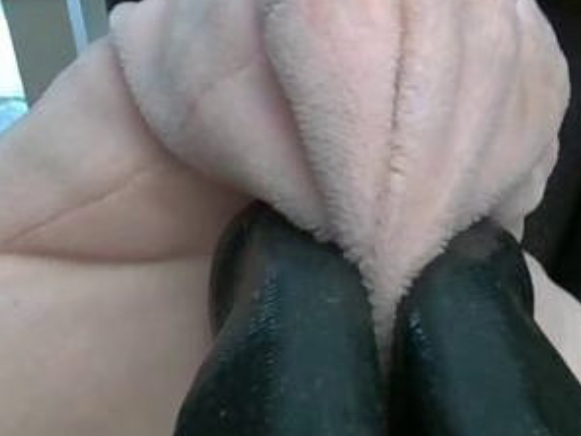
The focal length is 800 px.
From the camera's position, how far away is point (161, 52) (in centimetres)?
9.9

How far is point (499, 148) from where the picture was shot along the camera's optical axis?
0.08 m

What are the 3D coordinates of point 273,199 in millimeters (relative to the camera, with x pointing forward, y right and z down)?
(78, -2, -2)

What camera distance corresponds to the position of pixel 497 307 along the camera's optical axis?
0.07m

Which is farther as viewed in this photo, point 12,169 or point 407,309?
point 12,169

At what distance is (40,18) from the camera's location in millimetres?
596

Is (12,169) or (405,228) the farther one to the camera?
(12,169)

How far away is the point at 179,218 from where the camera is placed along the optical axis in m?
0.11

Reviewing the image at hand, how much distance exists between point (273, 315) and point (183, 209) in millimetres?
49

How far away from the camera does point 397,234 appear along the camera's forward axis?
0.07 meters

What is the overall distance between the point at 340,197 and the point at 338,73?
0.01 metres

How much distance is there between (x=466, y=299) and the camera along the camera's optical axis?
2.65 inches

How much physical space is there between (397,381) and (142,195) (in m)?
0.06

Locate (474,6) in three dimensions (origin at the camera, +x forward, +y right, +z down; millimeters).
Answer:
(83, 20, -23)

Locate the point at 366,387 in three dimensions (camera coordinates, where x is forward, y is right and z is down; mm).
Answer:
(61, 6, 13)

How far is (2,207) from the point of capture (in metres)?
0.12

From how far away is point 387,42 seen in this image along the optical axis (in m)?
0.08

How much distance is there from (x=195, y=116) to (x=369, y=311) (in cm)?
3.4

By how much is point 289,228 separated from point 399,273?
1.2 centimetres

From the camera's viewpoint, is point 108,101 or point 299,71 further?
point 108,101

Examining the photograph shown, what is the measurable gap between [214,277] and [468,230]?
0.090 ft
